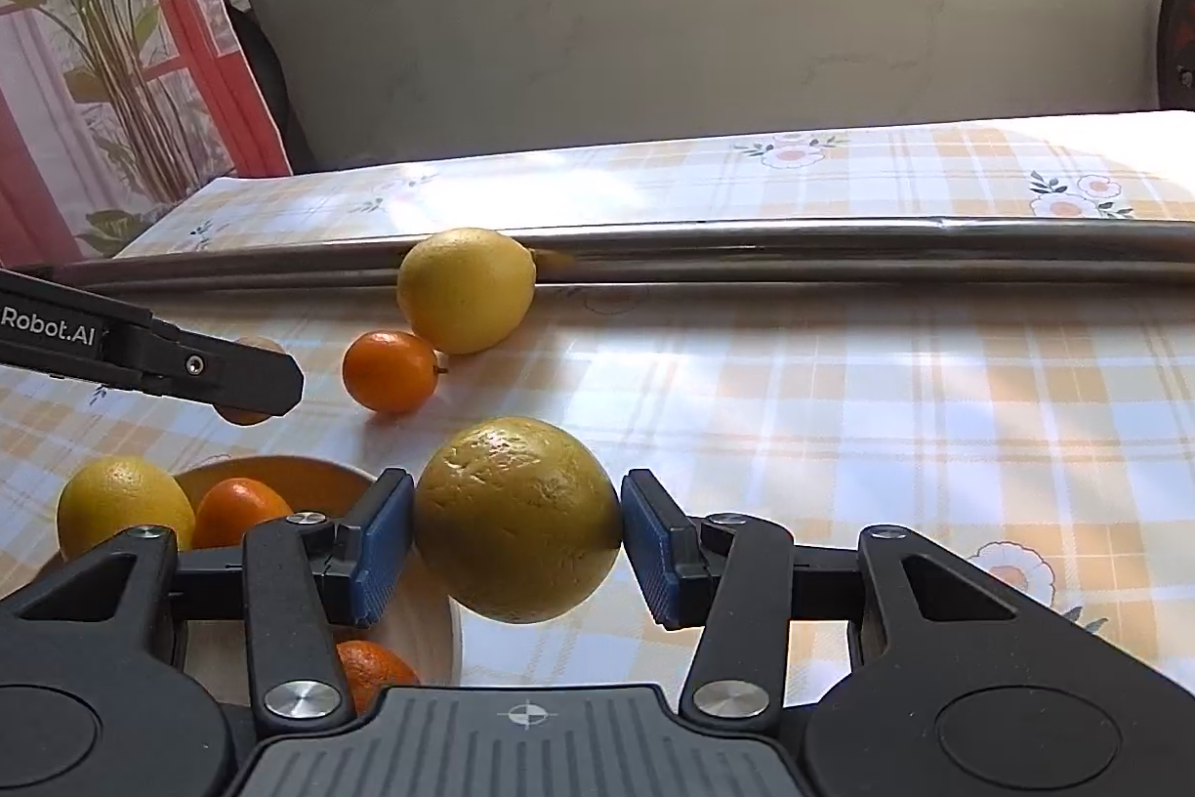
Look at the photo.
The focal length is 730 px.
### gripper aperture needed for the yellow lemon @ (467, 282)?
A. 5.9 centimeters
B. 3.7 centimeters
A

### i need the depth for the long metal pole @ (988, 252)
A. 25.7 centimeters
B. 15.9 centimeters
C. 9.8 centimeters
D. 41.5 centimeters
A

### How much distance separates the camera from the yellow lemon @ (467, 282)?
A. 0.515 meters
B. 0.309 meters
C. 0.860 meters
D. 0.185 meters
B

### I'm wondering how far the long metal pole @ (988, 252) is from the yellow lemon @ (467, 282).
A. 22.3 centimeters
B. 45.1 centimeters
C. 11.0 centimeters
A

